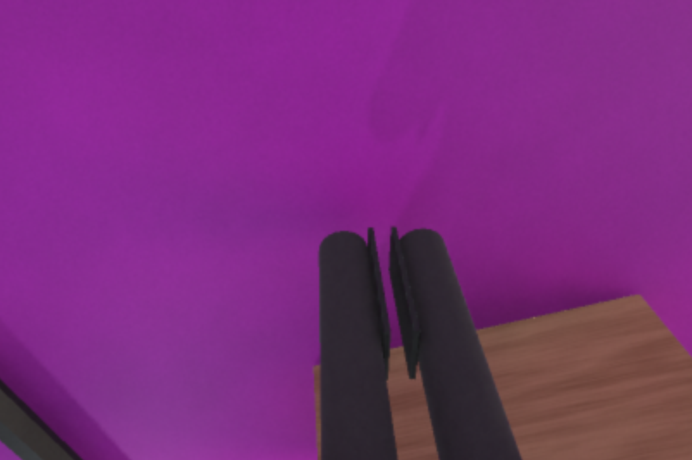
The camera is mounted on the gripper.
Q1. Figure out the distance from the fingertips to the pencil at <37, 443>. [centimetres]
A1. 11.7

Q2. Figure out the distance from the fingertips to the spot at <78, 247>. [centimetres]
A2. 7.2

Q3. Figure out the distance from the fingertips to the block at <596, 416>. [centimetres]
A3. 6.4

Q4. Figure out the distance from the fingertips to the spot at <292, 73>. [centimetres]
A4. 4.3

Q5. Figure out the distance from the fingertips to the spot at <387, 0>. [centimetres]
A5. 5.2

